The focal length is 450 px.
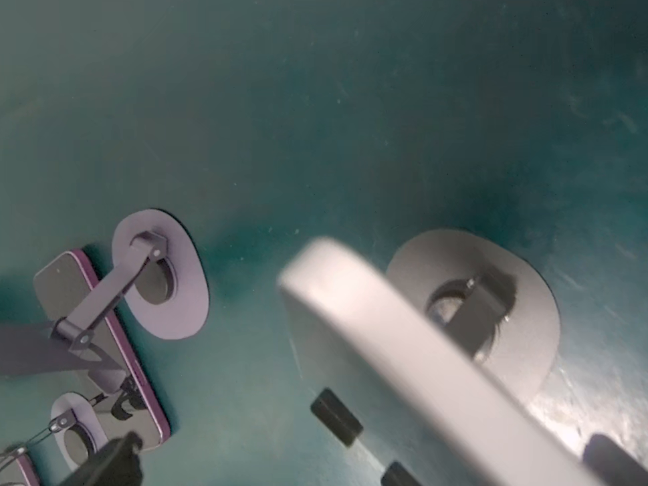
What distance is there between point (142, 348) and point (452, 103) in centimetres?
27.5

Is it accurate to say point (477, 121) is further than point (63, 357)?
No

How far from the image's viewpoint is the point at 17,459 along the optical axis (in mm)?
471

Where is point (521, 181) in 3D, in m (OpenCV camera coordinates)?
(0.083, -0.025, 0.183)

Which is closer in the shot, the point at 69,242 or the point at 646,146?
the point at 646,146

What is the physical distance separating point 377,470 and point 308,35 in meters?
0.221

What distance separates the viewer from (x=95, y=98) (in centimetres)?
30.7

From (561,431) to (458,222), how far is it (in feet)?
0.322

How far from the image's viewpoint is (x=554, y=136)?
17.2 cm

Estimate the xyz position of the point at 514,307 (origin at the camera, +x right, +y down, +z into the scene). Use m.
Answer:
(0.084, 0.026, 0.195)

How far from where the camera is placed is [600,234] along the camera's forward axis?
173mm

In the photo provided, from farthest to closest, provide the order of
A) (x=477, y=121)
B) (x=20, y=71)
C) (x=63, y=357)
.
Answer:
(x=20, y=71) > (x=63, y=357) > (x=477, y=121)

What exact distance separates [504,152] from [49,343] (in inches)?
9.67

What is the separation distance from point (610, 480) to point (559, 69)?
140 mm

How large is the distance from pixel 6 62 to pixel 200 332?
0.247 meters

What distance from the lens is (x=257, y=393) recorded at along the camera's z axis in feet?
0.964

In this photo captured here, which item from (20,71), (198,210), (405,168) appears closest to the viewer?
(405,168)

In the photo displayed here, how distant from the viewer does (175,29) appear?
0.847 feet

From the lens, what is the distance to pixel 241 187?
26.1 cm

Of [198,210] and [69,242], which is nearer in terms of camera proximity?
[198,210]

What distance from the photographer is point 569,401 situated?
0.641 ft

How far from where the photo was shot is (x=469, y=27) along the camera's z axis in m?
0.178

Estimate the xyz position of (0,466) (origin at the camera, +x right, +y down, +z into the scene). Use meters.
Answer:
(-0.321, 0.205, 0.488)
